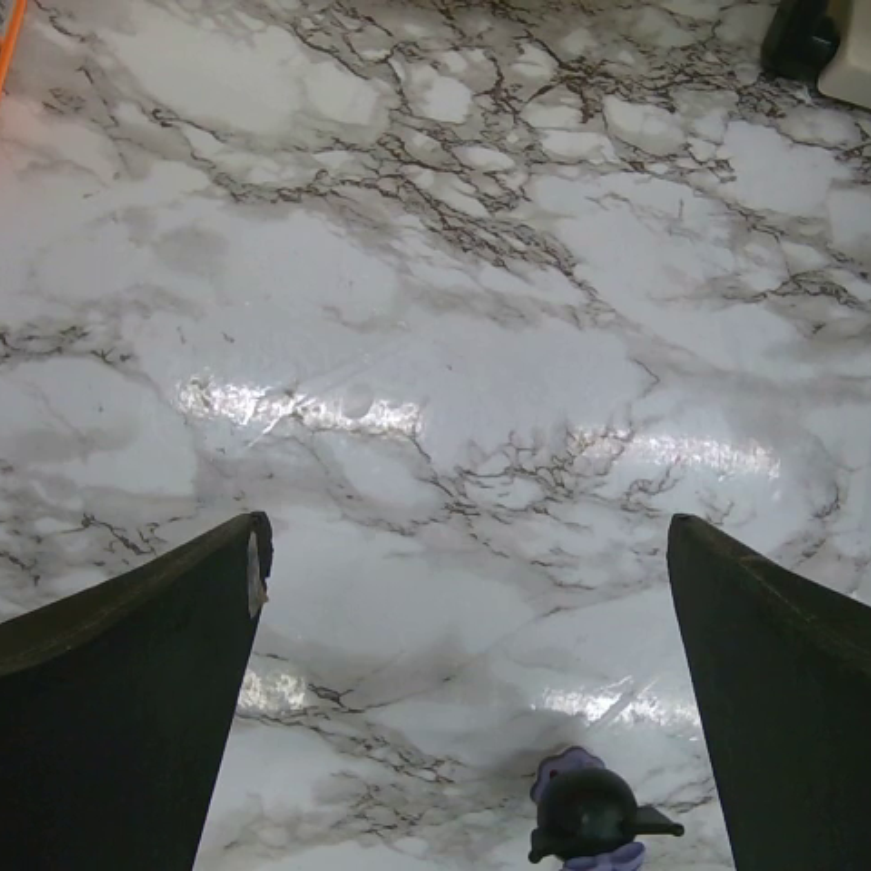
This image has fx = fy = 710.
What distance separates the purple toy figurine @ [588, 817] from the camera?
Around 9.8 inches.
